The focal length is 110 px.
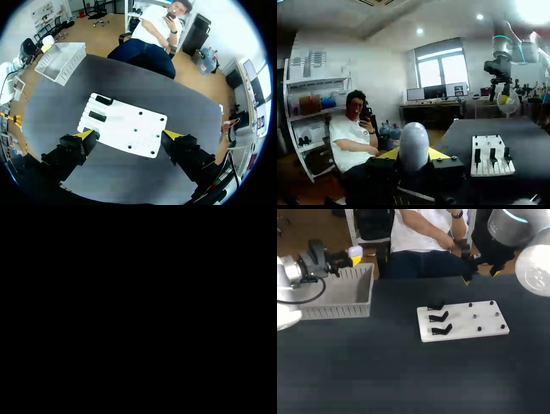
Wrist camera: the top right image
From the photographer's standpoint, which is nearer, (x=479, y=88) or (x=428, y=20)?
(x=428, y=20)

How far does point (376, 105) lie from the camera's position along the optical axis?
2.482 m

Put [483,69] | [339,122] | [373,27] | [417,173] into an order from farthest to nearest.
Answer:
1. [483,69]
2. [373,27]
3. [339,122]
4. [417,173]

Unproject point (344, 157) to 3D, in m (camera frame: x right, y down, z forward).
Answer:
(-0.535, 0.423, 0.653)

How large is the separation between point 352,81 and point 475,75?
9.848 feet

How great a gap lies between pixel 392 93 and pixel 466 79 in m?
2.089

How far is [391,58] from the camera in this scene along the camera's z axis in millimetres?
2990

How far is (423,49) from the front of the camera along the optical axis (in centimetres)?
327.5

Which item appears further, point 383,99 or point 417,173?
point 383,99

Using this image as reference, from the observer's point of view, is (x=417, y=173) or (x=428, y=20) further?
(x=428, y=20)

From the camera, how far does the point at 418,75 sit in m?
3.525

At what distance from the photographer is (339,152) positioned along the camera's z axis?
0.667 m

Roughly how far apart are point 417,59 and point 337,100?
2868 millimetres

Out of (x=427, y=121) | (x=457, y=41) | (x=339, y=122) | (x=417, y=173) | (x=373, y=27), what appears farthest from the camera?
(x=427, y=121)

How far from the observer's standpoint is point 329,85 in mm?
1511

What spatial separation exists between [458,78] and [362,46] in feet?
8.714

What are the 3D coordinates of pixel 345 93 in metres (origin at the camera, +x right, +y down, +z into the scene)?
(-1.007, -0.136, 1.403)

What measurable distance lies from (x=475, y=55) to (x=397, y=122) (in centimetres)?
288.9

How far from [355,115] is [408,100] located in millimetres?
2388

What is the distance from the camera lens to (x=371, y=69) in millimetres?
2410

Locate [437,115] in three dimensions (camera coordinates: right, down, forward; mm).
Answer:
(723, 394, 3205)

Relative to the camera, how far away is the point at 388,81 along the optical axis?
112.14 inches

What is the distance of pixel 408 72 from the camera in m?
3.622
